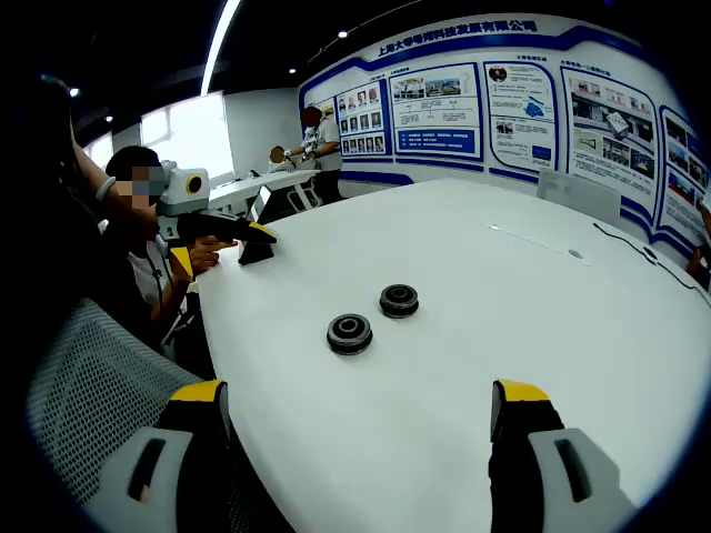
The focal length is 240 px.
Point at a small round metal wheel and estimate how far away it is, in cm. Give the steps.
Position in the image: (349, 335)
Endpoints: (327, 334), (372, 334)
Span in the image = 372 − 327 = 45 px
True span ≈ 4.3 cm
Depth = focal length × true span ÷ span in the image = 240 × 4.3 ÷ 45 = 22.9 cm
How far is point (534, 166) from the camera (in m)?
1.476
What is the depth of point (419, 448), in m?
0.131
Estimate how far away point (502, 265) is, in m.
0.331
